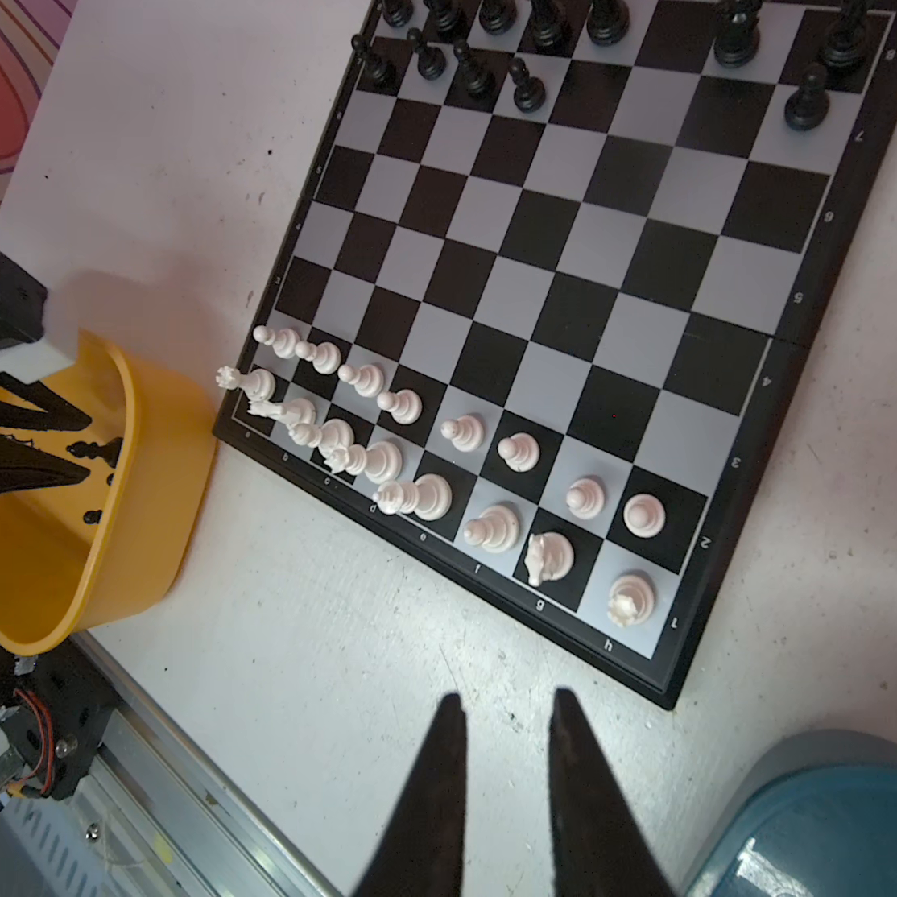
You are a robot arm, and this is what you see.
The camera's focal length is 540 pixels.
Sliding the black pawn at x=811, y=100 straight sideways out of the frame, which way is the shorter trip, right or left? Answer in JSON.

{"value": "right"}

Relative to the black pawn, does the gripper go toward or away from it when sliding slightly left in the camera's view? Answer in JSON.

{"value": "away from"}

